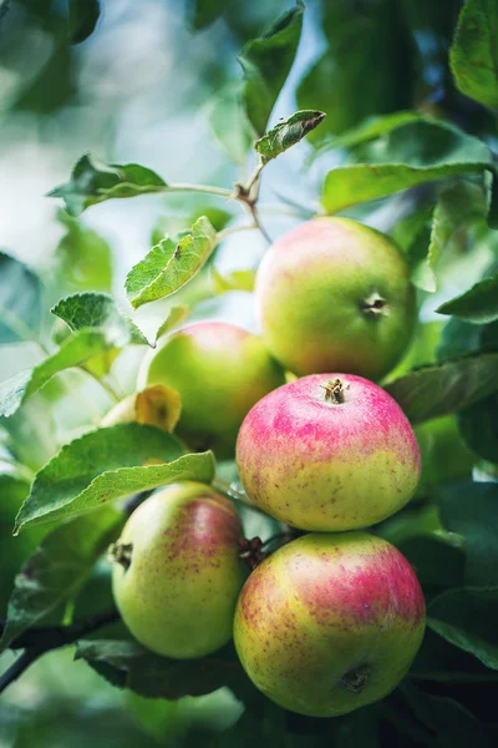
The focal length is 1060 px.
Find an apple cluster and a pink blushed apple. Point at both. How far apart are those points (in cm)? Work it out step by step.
Apple cluster: at (293, 476), depth ≈ 37.1 cm
Pink blushed apple: at (329, 622), depth ≈ 36.1 cm
Offset across the image ≈ 5.0 cm
Depth offset = 37.1 - 36.1 = 1.0 cm
Total distance = sqrt(offset across the image^2 + depth offset^2) = sqrt(5.0^2 + 1.0^2) = 5.1 cm
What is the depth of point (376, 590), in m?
0.365
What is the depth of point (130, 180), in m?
0.450
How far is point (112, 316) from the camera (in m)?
0.380
